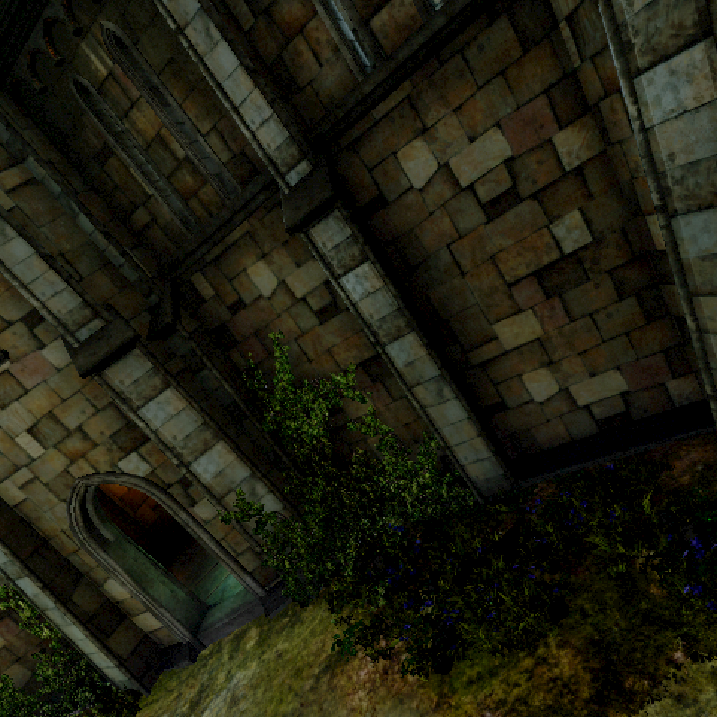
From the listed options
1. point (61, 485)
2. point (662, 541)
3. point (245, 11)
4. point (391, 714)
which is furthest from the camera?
point (61, 485)

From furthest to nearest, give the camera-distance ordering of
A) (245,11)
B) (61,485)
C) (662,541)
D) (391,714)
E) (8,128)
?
(61,485) > (8,128) > (245,11) > (391,714) > (662,541)

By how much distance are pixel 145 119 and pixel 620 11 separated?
6.28 m

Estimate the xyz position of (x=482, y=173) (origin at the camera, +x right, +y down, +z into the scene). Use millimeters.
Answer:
(1570, -2263, 6061)

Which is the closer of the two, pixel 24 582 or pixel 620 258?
pixel 620 258

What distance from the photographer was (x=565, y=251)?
601cm

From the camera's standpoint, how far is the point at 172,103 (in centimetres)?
720

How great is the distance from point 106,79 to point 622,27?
6692mm

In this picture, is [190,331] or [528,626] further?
[190,331]

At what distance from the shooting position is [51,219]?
8135 mm

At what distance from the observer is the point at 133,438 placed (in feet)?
27.8

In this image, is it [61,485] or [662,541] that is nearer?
[662,541]

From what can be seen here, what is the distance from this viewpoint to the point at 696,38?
11.1ft

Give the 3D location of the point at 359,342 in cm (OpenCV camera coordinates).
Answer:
(6, -22, 776)

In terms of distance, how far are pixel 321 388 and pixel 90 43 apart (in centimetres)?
567

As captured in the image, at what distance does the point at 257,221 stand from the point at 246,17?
241 centimetres

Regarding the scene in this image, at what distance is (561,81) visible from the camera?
5.38 m

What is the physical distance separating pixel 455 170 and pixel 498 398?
10.8ft

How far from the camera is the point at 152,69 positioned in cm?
708

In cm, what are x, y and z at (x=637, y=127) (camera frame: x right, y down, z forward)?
(239, -194, 406)

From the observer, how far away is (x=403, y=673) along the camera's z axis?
5.57 meters

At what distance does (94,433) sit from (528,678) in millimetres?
7564

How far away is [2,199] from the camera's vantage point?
791 cm
